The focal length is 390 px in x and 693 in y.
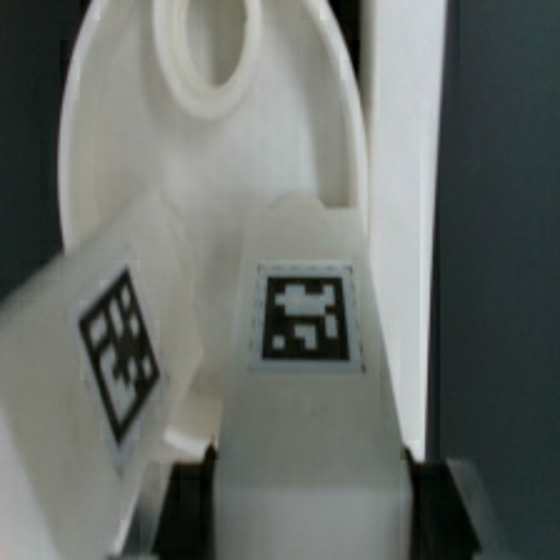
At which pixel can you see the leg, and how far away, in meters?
(113, 338), 0.103 meters

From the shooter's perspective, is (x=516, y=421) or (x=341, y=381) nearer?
(x=341, y=381)

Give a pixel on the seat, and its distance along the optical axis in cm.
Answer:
(238, 176), 15.0 cm

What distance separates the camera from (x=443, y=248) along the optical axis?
16.1cm

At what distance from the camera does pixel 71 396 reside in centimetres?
8.9

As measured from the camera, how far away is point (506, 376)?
16.9 centimetres

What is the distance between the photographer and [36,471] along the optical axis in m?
0.079

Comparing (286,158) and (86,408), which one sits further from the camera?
(286,158)

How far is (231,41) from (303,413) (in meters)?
0.096

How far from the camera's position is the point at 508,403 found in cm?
17.1

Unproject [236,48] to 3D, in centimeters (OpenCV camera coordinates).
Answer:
(-1.7, -4.6, 14.3)

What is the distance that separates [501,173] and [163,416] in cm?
13.5

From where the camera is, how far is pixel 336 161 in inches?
5.69

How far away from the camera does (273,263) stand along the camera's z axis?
0.096m

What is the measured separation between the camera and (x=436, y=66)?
0.122 metres

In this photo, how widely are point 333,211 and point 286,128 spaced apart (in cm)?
4.4

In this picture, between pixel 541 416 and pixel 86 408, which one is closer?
pixel 86 408

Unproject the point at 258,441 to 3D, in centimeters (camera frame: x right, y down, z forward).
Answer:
(-0.5, 1.7, 7.1)

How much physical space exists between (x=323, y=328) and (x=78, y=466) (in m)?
0.056
